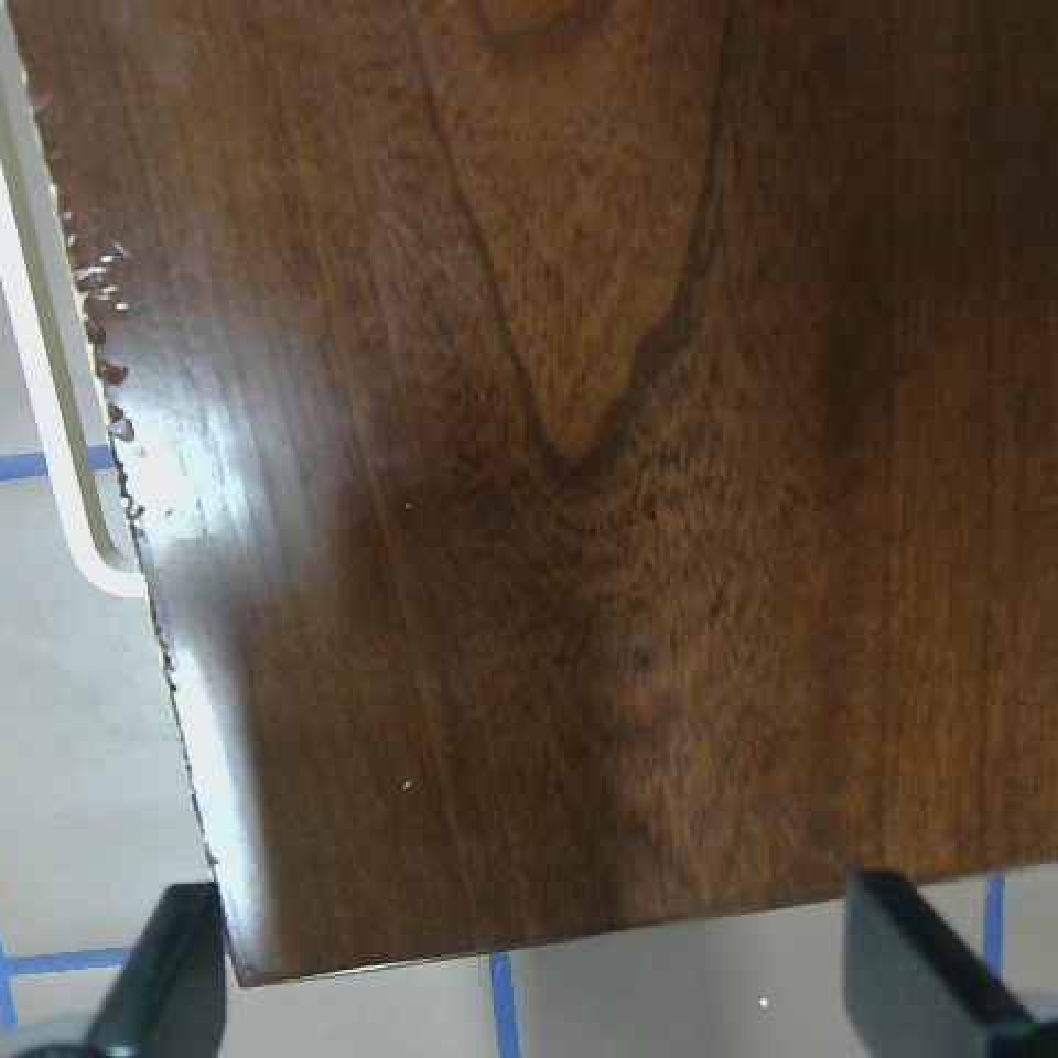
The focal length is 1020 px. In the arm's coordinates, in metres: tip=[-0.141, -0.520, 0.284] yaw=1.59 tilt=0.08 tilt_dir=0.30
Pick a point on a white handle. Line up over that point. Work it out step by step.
White handle: pixel (80, 508)
Spot straight below the gripper: (494, 713)
Gap right in the image ≈ -0.110 m
Gap up in the image ≈ 0.043 m
Image right, in the arm's axes = (cos(yaw), sin(yaw)) = (cos(1.59), sin(1.59)) = (-0.019, 1.000)
Image up, in the arm's axes = (-sin(yaw), cos(yaw)) = (-1.000, -0.019)
Move = gap right × image right + gap up × image up = -0.110 × (-0.019, 1.000) + 0.043 × (-1.000, -0.019) = (-0.041, -0.111) m
Target = tip + move = (-0.141, -0.520) + (-0.041, -0.111) = (-0.182, -0.631) m
Distance to move = √((-0.041)² + (-0.111)²) = 0.118 m
Lined up before the move (within 0.02 m)? 0.118 ≥ 0.02, so no
